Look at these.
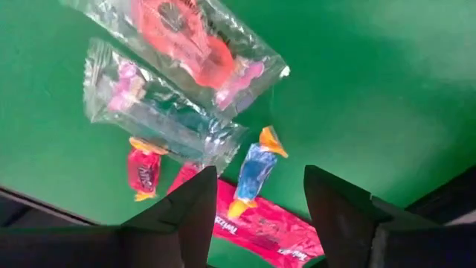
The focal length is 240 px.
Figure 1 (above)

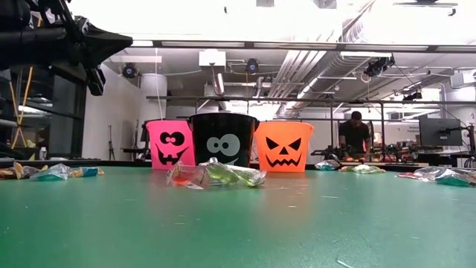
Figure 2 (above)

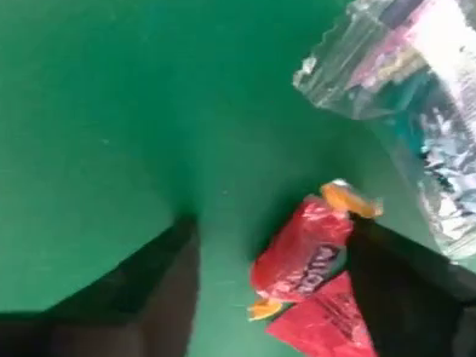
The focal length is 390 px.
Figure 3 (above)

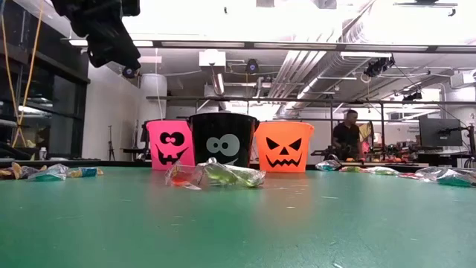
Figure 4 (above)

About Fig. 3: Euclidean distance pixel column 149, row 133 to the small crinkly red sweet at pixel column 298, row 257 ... 1.8 inches
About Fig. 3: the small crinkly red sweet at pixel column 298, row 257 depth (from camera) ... 3.8 inches
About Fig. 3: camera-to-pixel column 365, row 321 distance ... 3.7 inches
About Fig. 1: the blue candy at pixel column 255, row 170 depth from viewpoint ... 5.1 inches
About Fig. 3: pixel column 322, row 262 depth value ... 3.8 inches
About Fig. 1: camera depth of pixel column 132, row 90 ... 4.4 inches
